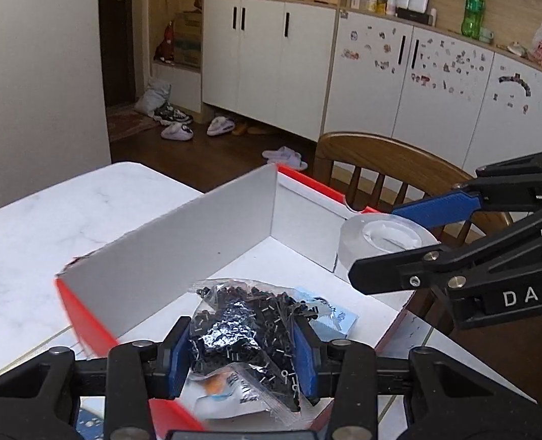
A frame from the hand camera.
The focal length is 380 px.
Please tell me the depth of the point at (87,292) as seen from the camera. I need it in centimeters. 27.4 cm.
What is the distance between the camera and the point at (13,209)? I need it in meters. 0.474 m.
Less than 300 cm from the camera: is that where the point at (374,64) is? Yes.
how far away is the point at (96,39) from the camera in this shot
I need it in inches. 41.7 in.
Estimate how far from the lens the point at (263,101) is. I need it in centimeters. 231.5 cm.
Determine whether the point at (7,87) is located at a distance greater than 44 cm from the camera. Yes.
